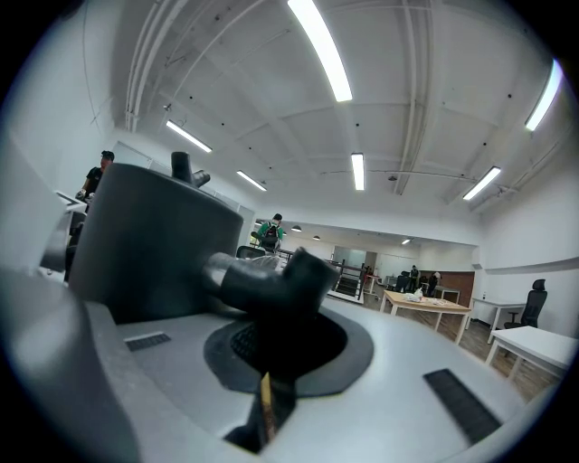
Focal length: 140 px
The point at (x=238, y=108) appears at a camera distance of 2.4 metres.
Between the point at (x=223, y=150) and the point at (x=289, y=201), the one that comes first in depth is the point at (x=223, y=150).
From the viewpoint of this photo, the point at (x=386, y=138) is 2.1 metres away.
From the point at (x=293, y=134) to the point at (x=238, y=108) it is 1.4 metres.
